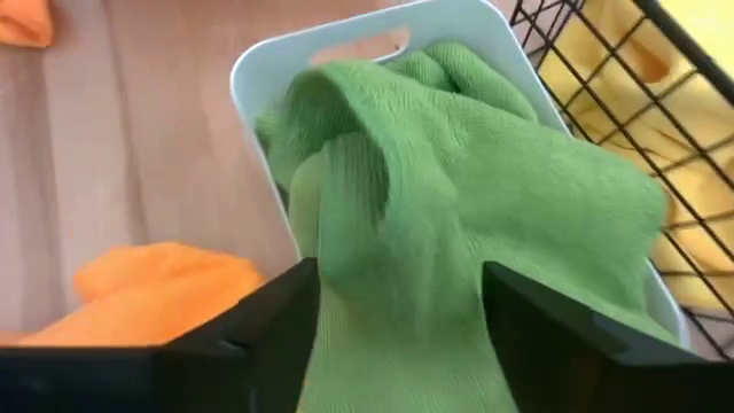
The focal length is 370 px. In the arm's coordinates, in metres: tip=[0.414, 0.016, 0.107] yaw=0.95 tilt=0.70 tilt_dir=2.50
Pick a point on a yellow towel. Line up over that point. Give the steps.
Yellow towel: at (692, 99)
Where the gripper would land: (384, 304)
Error right in the picture ≈ 0.126 m
Error up in the picture ≈ 0.077 m
Picture right, in the arm's axes = (cos(yaw), sin(yaw)) = (cos(0.95), sin(0.95)) = (0.582, 0.813)
Picture up, in the arm's axes = (-sin(yaw), cos(yaw)) = (-0.813, 0.582)
Move = error right × picture right + error up × picture up = 0.126 × (0.582, 0.813) + 0.077 × (-0.813, 0.582) = (0.011, 0.147) m
New position = tip + move = (0.414, 0.016) + (0.011, 0.147) = (0.425, 0.163) m
Length of the move = √(0.011² + 0.147²) = 0.147 m
Lined up before moving (within 0.02 m)? 0.147 ≥ 0.02, so no
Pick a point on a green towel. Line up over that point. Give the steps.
Green towel: at (521, 200)
Where the gripper would land: (384, 304)
Error right in the picture ≈ 0.048 m
Error up in the picture ≈ 0.032 m
Picture right, in the arm's axes = (cos(yaw), sin(yaw)) = (cos(0.95), sin(0.95)) = (0.582, 0.813)
Picture up, in the arm's axes = (-sin(yaw), cos(yaw)) = (-0.813, 0.582)
Move = error right × picture right + error up × picture up = 0.048 × (0.582, 0.813) + 0.032 × (-0.813, 0.582) = (0.002, 0.058) m
New position = tip + move = (0.414, 0.016) + (0.002, 0.058) = (0.416, 0.074) m
Length of the move = √(0.002² + 0.058²) = 0.058 m
Lined up before moving (within 0.02 m)? 0.058 ≥ 0.02, so no
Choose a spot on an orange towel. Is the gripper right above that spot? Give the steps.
Orange towel: at (26, 26)
Where the gripper would land: (384, 304)
Error right in the picture ≈ -0.229 m
Error up in the picture ≈ 0.168 m
Picture right, in the arm's axes = (cos(yaw), sin(yaw)) = (cos(0.95), sin(0.95)) = (0.582, 0.813)
Picture up, in the arm's axes = (-sin(yaw), cos(yaw)) = (-0.813, 0.582)
Move = error right × picture right + error up × picture up = -0.229 × (0.582, 0.813) + 0.168 × (-0.813, 0.582) = (-0.270, -0.088) m
New position = tip + move = (0.414, 0.016) + (-0.270, -0.088) = (0.144, -0.072) m
Length of the move = √((-0.270)² + (-0.088)²) = 0.284 m
Lined up (within 0.02 m)? 0.284 ≥ 0.02, so no
